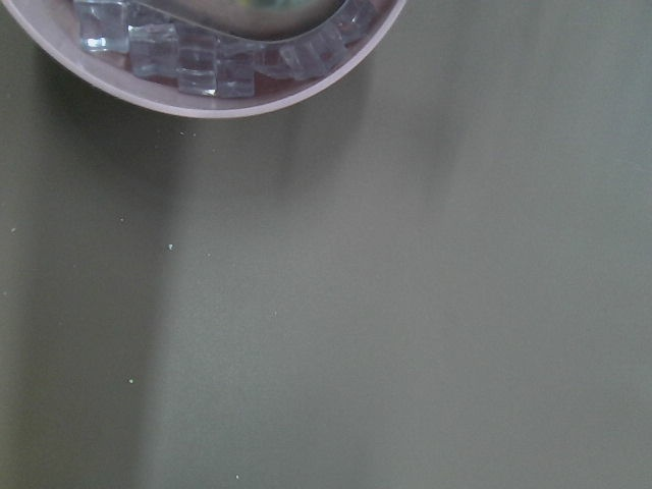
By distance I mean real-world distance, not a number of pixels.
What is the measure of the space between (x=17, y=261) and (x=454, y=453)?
1.116ft

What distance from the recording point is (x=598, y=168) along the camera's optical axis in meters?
0.337

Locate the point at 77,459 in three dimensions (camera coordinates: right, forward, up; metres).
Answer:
(-0.177, 0.332, -0.154)

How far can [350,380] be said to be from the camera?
34.4 centimetres

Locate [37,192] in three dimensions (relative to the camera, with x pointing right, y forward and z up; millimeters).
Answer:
(-185, 300, 33)

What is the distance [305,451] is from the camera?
350 millimetres

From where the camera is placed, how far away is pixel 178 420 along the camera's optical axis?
0.335m

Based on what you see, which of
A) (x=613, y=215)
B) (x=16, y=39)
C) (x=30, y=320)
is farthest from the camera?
(x=613, y=215)

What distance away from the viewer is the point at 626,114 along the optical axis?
1.090 feet

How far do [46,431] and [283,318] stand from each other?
0.599 ft

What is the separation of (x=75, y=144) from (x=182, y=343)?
0.148 metres

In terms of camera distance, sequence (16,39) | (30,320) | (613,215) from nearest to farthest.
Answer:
(16,39) → (30,320) → (613,215)

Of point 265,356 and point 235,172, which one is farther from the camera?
point 265,356

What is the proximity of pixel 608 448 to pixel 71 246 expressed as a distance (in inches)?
16.97

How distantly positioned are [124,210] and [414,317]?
0.694ft

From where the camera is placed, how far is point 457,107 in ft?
1.047

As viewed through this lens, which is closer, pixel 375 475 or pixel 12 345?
pixel 12 345

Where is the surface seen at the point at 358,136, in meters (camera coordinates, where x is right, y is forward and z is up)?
(0.021, 0.315, 0.072)

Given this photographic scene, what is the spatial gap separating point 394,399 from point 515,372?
0.311ft

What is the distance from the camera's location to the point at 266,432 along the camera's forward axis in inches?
13.53

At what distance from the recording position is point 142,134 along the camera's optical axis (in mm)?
301

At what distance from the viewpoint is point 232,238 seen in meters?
0.318

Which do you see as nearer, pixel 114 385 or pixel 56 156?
pixel 56 156
